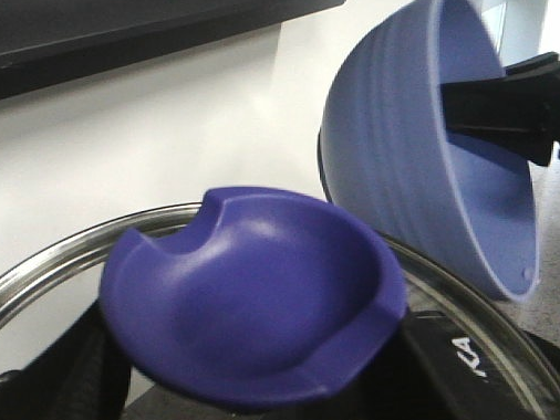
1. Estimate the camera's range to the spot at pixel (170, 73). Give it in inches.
16.2 in.
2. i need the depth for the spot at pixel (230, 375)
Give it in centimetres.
Its depth is about 10.9 cm.
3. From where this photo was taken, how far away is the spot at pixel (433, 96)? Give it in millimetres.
209 mm.
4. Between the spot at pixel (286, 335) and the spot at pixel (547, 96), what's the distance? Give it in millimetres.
Close to 258 mm.
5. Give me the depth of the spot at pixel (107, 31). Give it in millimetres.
283 mm from the camera.
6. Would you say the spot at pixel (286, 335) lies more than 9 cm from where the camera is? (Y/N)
Y.
